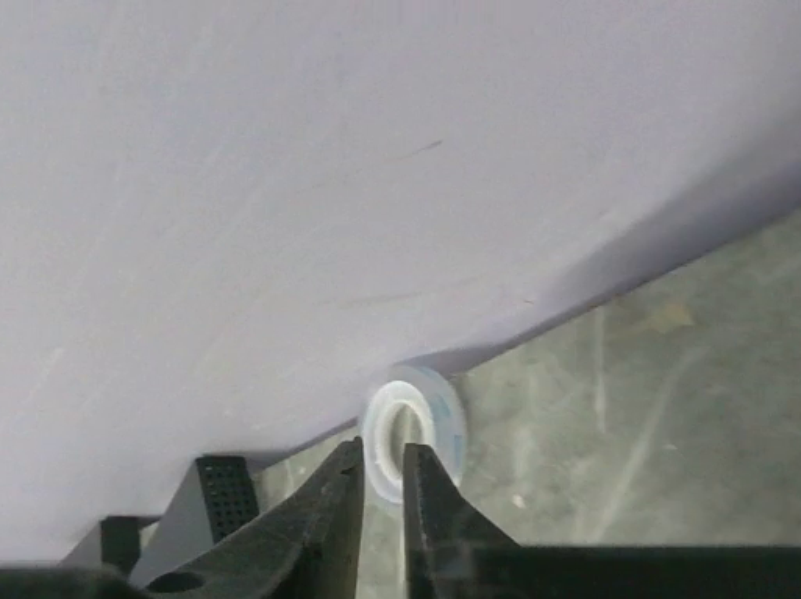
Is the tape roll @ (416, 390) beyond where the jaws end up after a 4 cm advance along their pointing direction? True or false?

true

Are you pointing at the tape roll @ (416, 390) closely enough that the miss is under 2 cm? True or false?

false

